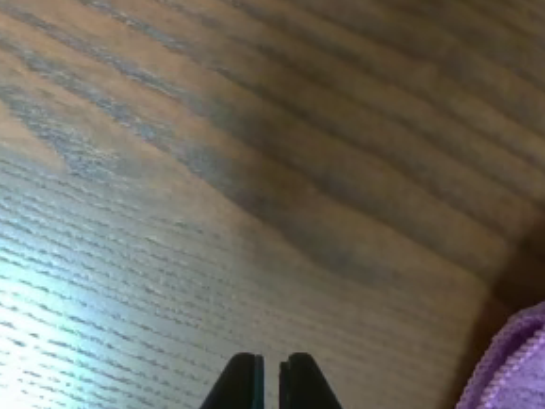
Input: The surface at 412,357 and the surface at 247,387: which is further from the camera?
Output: The surface at 412,357, I'd say.
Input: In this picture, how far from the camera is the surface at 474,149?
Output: Maybe 187 mm.
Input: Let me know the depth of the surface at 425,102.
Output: The surface at 425,102 sits about 183 mm away.
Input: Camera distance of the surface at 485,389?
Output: It's roughly 184 mm from the lens.
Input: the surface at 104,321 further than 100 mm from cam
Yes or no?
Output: Yes
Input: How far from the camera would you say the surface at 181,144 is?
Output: Close to 176 mm.
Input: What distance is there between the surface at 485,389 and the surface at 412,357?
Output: ~23 mm
